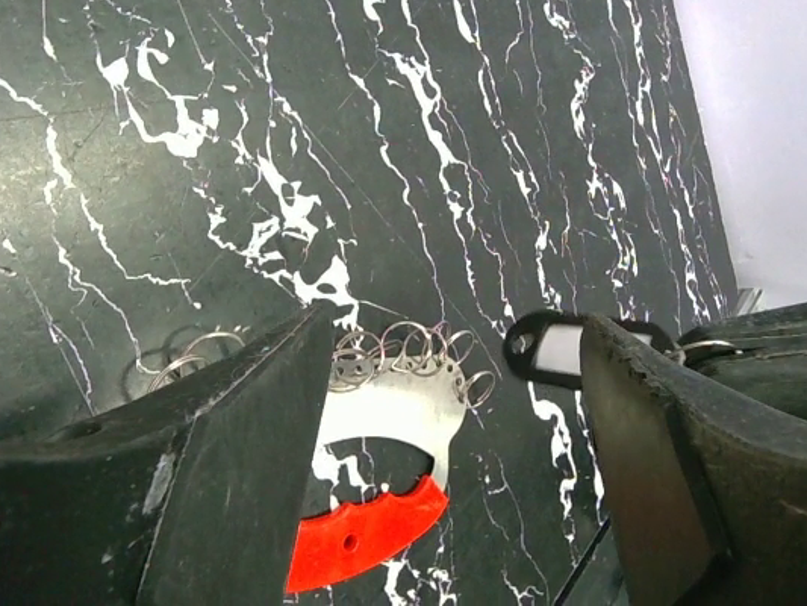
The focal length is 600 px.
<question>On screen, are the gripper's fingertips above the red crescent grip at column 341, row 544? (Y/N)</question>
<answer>Y</answer>
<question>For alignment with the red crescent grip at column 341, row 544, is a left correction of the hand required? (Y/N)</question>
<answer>Y</answer>
